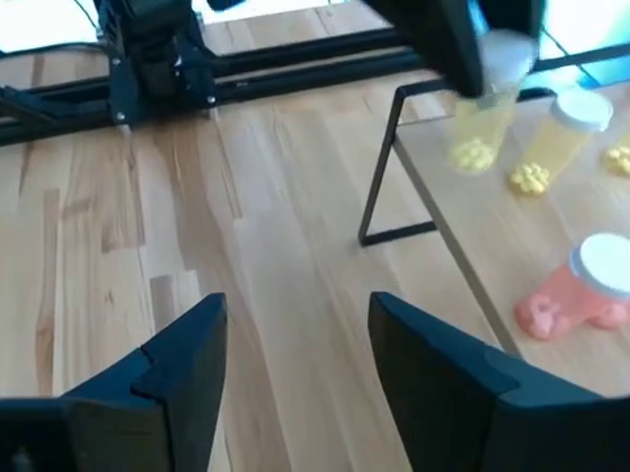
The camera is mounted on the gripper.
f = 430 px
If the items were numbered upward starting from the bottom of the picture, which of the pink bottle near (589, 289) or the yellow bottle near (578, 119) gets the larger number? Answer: The yellow bottle
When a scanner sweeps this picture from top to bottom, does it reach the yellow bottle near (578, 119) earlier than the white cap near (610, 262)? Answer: Yes
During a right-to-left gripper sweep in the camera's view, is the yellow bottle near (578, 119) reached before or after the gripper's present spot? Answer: Before
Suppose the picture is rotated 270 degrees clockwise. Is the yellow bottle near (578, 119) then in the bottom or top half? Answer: Top
